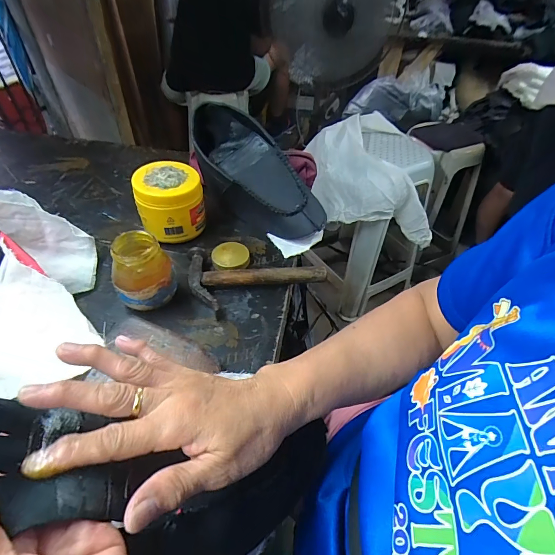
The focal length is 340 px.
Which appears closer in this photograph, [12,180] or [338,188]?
[12,180]

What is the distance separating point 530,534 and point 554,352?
0.081 meters

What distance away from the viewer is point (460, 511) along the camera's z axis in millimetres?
179

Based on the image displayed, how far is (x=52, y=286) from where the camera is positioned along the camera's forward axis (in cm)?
37.4

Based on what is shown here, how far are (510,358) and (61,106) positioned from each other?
241.3cm

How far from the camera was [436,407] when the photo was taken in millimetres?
214

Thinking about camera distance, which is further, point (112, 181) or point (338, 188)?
point (338, 188)

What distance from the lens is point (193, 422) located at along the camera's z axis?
22.0 centimetres

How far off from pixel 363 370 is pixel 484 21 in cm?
162.6

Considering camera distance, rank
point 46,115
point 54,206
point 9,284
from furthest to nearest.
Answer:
point 46,115
point 54,206
point 9,284

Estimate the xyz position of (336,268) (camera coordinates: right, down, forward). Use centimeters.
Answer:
(25.4, -4.0, 147.9)

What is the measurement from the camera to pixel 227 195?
552 mm

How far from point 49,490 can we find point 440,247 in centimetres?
165.2

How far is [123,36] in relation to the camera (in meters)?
2.197

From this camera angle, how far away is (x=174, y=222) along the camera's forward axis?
0.489 m

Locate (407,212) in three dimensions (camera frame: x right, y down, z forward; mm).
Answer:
(405, -202, 1069)

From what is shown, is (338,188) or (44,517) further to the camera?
(338,188)

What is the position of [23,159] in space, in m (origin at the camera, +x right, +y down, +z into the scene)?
(-0.514, -0.239, 0.694)

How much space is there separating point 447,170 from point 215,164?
0.952 meters

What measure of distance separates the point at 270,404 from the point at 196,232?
0.338 metres

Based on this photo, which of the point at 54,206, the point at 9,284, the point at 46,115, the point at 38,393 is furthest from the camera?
the point at 46,115

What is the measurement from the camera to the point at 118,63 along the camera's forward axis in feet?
6.570

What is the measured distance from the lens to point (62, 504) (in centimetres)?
18.6
